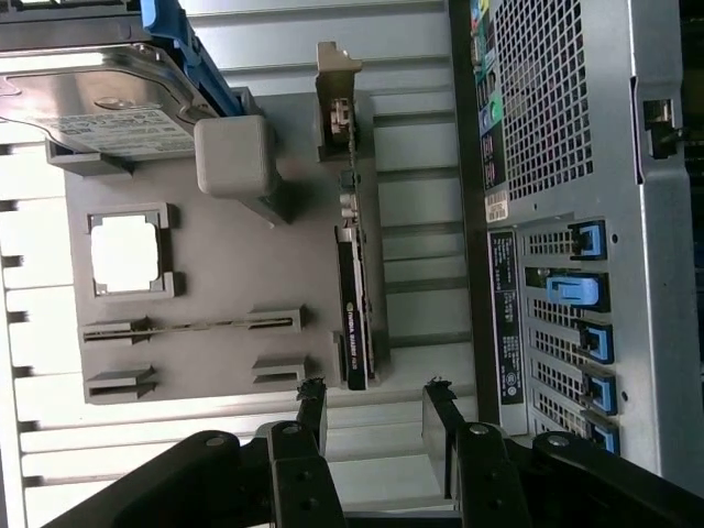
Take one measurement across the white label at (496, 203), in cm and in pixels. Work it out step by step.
Real size: about 1.7 cm
Opposite edges: (496, 193), (496, 220)
Size in pixels = 220 - 193 = 27 px
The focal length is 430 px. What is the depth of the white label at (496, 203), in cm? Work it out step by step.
Depth = focal length * real size / size in pixels = 430 * 1.7 / 27 = 27.1 cm
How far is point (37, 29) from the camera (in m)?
0.152
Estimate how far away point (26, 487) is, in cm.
31.6
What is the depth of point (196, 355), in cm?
30.3
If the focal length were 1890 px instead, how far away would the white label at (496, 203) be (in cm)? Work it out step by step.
Depth = focal length * real size / size in pixels = 1890 * 1.7 / 27 = 119.0 cm
